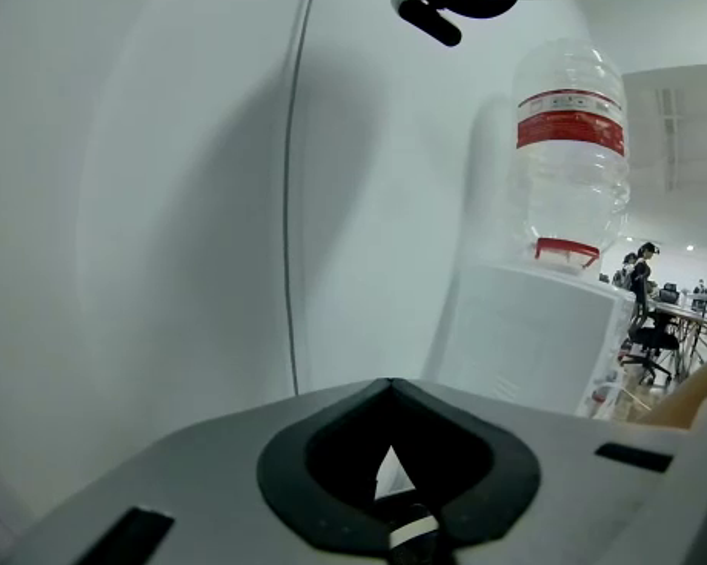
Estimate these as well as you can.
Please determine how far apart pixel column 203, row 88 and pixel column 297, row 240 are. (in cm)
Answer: Best guess: 23.9 cm.
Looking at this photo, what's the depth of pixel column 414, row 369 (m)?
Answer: I'd say 0.457 m.
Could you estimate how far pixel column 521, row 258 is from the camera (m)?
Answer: It's roughly 0.347 m from the lens.
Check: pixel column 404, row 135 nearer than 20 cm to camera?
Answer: no
